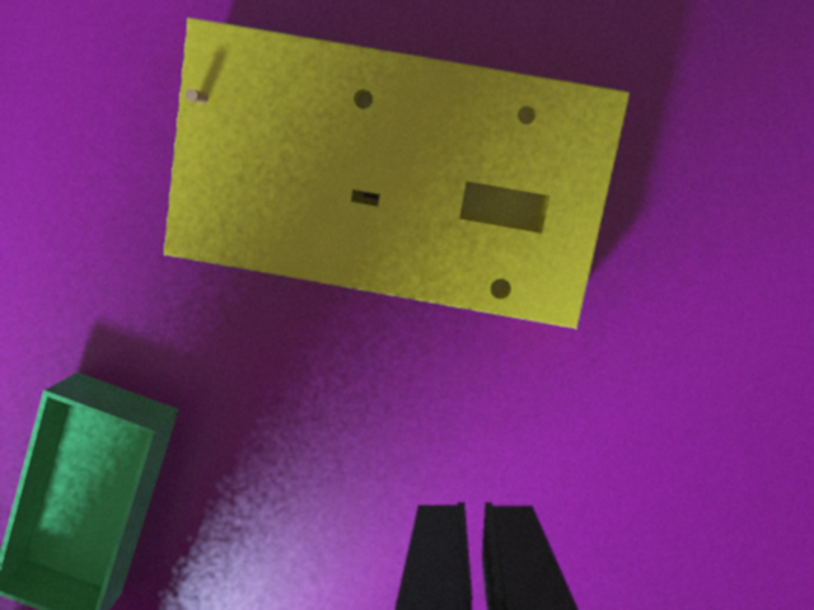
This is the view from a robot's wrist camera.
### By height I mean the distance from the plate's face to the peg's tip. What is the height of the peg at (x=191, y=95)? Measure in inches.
0.5

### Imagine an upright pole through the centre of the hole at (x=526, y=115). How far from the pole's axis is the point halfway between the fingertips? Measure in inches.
3.2

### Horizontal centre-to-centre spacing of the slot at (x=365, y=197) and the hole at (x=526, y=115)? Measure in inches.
2.6

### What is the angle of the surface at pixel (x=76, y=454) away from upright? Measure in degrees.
90

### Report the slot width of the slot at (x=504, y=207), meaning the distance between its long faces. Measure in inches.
0.6

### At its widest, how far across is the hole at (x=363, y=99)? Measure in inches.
0.3

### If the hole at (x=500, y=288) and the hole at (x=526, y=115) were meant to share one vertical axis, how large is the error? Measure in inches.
2.5

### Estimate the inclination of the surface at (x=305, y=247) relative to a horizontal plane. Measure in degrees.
0

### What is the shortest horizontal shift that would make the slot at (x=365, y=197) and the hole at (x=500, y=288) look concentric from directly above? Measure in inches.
2.4

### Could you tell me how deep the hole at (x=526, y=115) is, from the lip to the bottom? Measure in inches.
0.2

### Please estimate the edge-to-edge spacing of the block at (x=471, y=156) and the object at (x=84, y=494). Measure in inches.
3.0

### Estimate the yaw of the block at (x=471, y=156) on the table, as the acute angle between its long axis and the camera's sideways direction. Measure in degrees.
10

